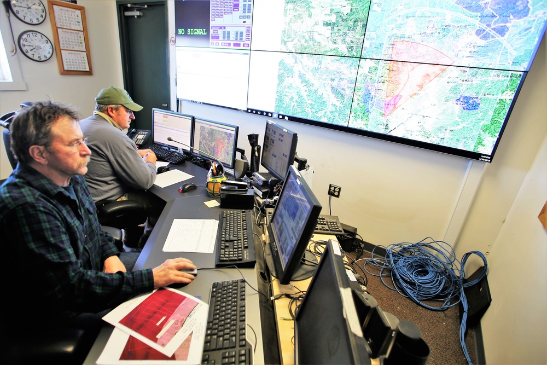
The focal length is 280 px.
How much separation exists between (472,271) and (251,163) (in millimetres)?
1942

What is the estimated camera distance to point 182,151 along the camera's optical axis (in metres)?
2.66

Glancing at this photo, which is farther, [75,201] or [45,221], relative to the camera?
[75,201]

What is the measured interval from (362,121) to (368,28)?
0.73m

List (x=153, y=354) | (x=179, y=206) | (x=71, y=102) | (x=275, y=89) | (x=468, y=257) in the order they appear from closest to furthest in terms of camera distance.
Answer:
(x=153, y=354), (x=179, y=206), (x=468, y=257), (x=275, y=89), (x=71, y=102)

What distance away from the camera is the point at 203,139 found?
242 centimetres

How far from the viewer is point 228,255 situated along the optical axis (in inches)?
48.7

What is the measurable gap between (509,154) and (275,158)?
5.47 ft

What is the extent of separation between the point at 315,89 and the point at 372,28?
66 centimetres

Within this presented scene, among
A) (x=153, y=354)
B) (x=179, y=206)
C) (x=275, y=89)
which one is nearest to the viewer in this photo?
(x=153, y=354)

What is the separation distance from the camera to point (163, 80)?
148 inches

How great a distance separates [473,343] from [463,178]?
1.17 meters

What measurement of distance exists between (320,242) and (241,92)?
2.10 m

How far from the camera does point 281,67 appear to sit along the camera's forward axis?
2707 millimetres

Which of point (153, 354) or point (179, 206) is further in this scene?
point (179, 206)

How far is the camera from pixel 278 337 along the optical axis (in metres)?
0.95

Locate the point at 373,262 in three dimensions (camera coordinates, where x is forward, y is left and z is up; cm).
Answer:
(259, -94, -76)

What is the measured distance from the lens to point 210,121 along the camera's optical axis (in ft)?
7.71

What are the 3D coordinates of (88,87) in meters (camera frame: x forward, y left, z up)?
(3.63, 2.44, 1.25)

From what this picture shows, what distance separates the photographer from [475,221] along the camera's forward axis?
2.20 meters

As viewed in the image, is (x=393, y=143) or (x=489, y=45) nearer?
(x=489, y=45)

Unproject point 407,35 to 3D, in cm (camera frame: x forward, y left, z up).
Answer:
(208, -102, 111)

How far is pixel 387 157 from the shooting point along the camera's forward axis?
2443mm
